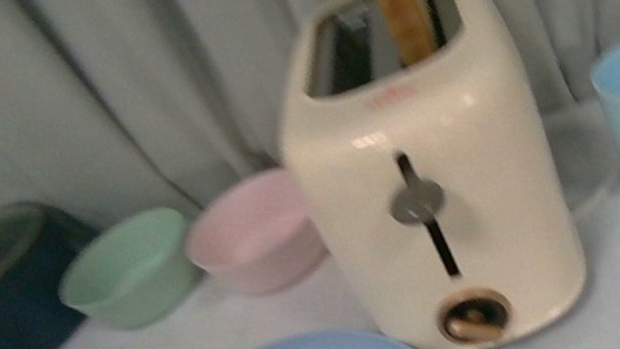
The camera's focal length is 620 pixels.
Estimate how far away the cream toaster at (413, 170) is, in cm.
30.5
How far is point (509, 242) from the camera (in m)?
0.307
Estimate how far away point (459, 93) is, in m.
0.274
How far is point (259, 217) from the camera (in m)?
0.542
